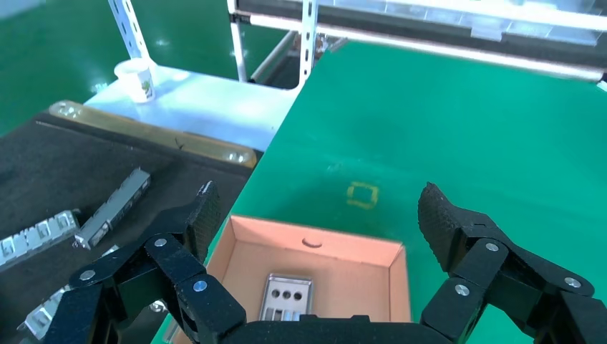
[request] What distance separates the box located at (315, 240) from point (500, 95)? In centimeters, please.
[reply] 49.4 cm.
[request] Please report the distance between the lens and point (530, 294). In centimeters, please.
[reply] 9.7 cm.
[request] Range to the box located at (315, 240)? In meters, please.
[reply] 0.334 m.
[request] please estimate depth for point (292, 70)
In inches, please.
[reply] 57.5 in.
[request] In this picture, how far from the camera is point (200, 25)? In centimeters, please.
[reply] 231.8 cm.
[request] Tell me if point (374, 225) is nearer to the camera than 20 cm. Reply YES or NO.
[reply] NO.
